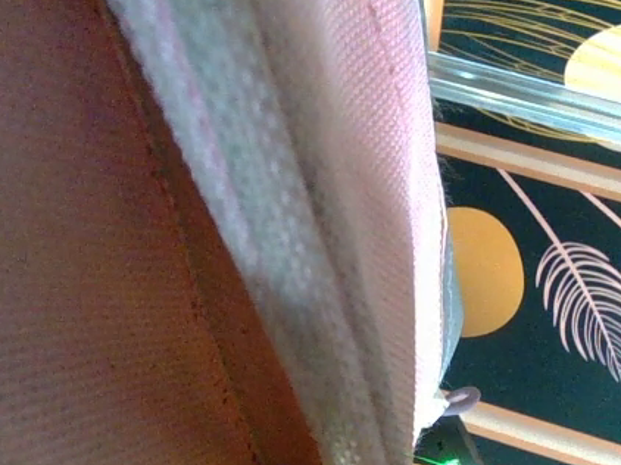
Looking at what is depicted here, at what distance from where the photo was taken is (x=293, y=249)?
66 millimetres

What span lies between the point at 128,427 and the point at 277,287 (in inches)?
1.22

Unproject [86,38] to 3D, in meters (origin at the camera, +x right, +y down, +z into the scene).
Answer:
(-0.027, -0.023, 0.075)

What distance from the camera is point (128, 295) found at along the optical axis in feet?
0.267

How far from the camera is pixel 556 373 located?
717 millimetres

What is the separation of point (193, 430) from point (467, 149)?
30.35 inches

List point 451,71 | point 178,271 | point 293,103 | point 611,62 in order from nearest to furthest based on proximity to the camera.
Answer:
point 293,103 < point 178,271 < point 611,62 < point 451,71

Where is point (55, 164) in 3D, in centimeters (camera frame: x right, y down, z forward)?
(-3.2, -0.8, 7.5)

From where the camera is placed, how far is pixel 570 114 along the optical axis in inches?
30.35

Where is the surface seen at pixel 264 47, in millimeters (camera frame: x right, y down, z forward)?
(-5, -19, 63)

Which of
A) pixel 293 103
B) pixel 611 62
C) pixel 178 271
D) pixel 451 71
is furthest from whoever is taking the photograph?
pixel 451 71

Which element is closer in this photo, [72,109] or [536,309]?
[72,109]

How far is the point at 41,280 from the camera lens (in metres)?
0.074

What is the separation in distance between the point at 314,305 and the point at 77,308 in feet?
0.105

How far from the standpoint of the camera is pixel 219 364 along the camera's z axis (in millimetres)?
89

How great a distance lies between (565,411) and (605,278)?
0.594 feet

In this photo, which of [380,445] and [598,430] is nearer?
[380,445]

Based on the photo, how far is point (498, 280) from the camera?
76.2 cm

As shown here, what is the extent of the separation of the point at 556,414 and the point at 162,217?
2.438 feet

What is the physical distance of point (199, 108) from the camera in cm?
6.3

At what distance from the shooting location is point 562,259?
29.57 inches

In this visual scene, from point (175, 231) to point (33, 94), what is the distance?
24 mm
